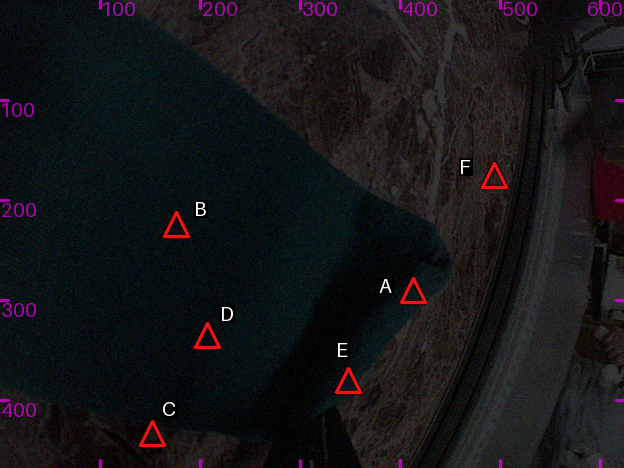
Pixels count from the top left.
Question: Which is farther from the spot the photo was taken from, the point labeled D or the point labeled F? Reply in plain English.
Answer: I'd go with the point labeled F.

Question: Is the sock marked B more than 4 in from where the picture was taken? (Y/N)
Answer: N.

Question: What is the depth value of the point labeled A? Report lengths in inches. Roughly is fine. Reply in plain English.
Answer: It's roughly 4 in from the lens.

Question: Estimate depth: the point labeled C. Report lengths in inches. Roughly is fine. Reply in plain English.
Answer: Maybe 3 in.

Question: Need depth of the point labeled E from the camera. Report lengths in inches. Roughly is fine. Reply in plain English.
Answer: Estimated at 4 in.

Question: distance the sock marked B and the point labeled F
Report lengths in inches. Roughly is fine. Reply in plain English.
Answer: My estimate is 7 in.

